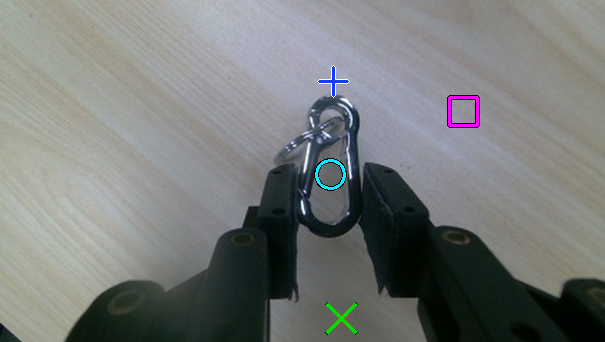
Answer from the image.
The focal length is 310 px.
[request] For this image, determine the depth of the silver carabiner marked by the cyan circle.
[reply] 117mm
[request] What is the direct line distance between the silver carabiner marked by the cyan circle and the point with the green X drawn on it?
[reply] 66mm
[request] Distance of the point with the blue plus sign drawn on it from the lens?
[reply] 131mm
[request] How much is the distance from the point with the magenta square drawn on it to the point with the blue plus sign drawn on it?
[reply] 55mm
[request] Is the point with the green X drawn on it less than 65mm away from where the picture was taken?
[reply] No
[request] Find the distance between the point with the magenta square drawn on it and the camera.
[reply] 127mm
